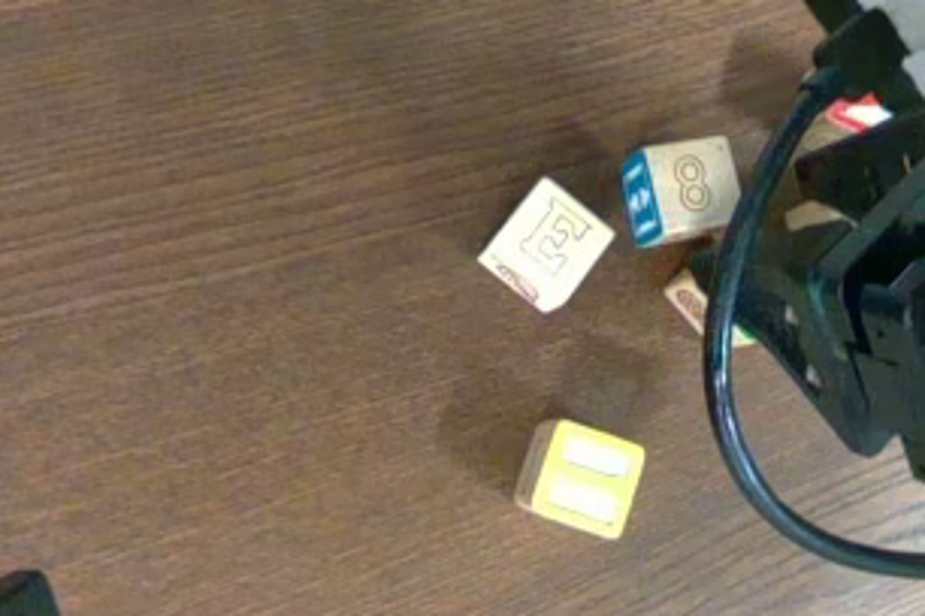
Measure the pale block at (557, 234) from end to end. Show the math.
Actual span ≈ 3.4 cm
Edge pixels: (515, 288), (581, 205)
Span in pixels = √((581 − 515)² + (288 − 205)²) = 106 px
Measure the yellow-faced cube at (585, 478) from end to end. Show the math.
Actual span ≈ 3.5 cm
Edge pixels: (525, 458), (632, 494)
Span in pixels = √((632 − 525)² + (494 − 458)²) = 113 px
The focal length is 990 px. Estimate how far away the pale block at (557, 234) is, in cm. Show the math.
Distance from the camera = focal length × actual span / span in pixels = 990 × 3.4 / 106 = 31.8 cm
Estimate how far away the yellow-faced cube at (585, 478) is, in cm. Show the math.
Distance from the camera = focal length × actual span / span in pixels = 990 × 3.5 / 113 = 30.7 cm
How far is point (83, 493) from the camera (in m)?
0.301
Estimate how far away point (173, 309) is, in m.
0.316
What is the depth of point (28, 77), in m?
0.319
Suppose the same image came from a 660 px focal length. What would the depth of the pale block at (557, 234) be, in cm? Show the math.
Distance from the camera = focal length × actual span / span in pixels = 660 × 3.4 / 106 = 21.2 cm
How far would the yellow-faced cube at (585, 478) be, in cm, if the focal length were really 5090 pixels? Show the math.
Distance from the camera = focal length × actual span / span in pixels = 5090 × 3.5 / 113 = 157.7 cm
